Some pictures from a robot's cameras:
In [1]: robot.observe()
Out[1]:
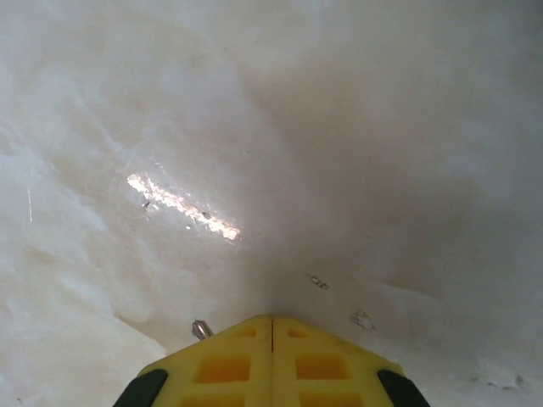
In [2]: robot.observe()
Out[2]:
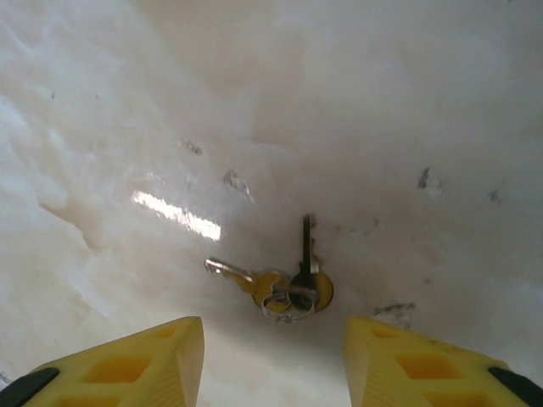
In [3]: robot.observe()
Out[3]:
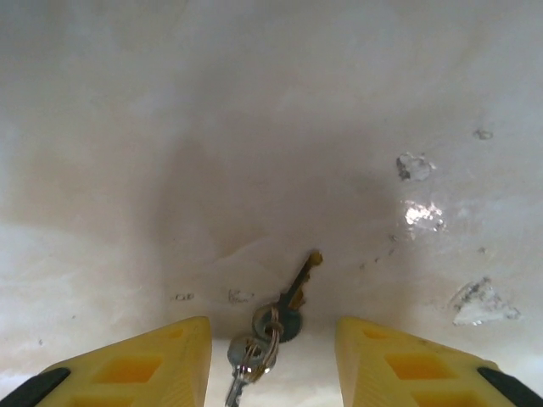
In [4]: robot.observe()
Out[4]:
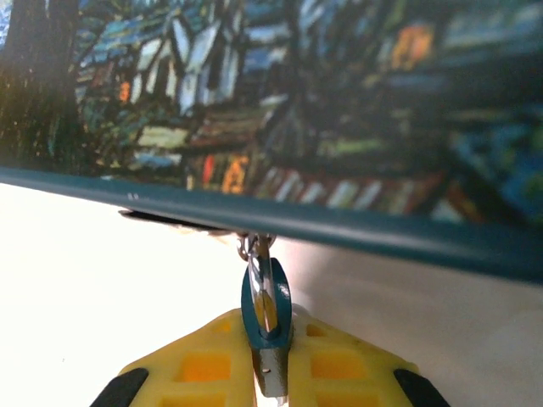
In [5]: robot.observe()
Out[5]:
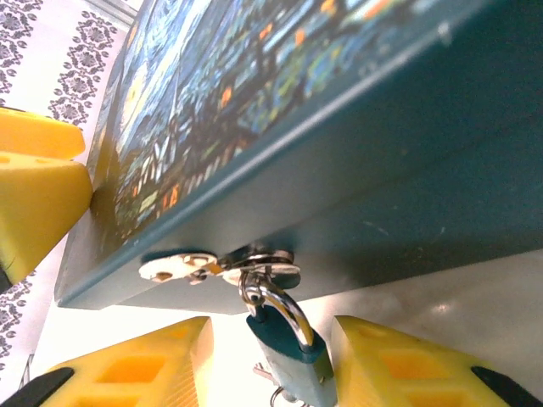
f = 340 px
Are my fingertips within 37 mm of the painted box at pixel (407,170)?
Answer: no
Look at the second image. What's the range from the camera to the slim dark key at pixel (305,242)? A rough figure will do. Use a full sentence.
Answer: Measured from the camera, the slim dark key at pixel (305,242) is 100 mm away.
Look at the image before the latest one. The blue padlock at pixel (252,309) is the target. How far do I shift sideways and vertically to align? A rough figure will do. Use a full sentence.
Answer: Along its own axes, the gripper should go toward the blue padlock at pixel (252,309) by 5 mm to the left and 25 mm up.
